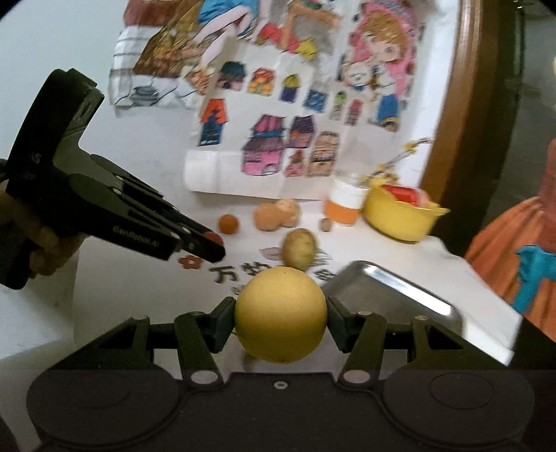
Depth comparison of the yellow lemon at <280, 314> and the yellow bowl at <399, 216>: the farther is the yellow bowl.
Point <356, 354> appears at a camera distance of 0.067 m.
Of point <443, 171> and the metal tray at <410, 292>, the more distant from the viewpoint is point <443, 171>.
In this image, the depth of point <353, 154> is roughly 0.558 m.
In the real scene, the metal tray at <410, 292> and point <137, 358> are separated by 0.391 m, point to point.
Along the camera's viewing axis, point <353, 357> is 0.065 m out.
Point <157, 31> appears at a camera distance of 0.246 m.
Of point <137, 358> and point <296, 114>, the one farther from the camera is point <296, 114>.
